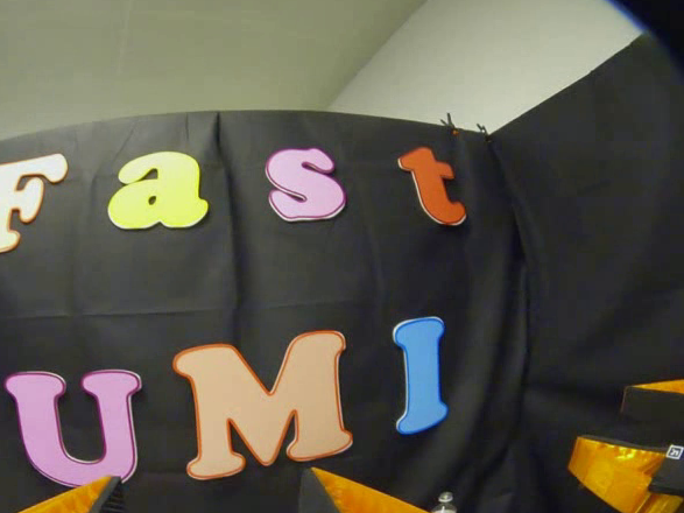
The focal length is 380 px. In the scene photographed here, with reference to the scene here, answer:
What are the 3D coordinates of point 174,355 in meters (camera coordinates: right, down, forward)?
(-0.309, 0.210, 0.623)

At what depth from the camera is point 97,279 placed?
628mm

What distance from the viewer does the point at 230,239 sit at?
77.0cm

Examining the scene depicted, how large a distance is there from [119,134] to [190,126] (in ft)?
0.63

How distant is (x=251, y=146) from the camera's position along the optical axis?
0.92 m

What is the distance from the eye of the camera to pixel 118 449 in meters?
0.51

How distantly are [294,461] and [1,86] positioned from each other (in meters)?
2.40

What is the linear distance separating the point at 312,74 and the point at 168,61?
0.86m

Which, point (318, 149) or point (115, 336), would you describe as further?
point (318, 149)

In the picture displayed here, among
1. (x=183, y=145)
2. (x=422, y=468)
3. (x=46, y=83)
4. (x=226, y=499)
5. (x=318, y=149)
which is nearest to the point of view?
(x=226, y=499)

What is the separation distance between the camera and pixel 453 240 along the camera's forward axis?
1.02 meters

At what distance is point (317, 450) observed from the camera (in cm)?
66.5

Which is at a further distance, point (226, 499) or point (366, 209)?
point (366, 209)

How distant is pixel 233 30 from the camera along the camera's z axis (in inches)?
63.00

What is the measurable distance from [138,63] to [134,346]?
1.86m

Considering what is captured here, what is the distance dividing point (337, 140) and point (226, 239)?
0.48 meters

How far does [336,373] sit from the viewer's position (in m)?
0.73

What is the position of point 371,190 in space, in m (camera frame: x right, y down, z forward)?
(0.084, -0.192, 0.965)

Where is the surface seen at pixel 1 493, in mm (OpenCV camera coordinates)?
(-629, 543, 354)

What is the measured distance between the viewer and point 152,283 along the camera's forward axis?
0.67 m

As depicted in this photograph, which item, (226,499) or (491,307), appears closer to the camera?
(226,499)

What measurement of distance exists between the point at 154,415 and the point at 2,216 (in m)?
0.65

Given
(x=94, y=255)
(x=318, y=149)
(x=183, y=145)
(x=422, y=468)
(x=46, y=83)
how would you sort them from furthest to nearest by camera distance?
(x=46, y=83) > (x=318, y=149) > (x=183, y=145) > (x=422, y=468) > (x=94, y=255)
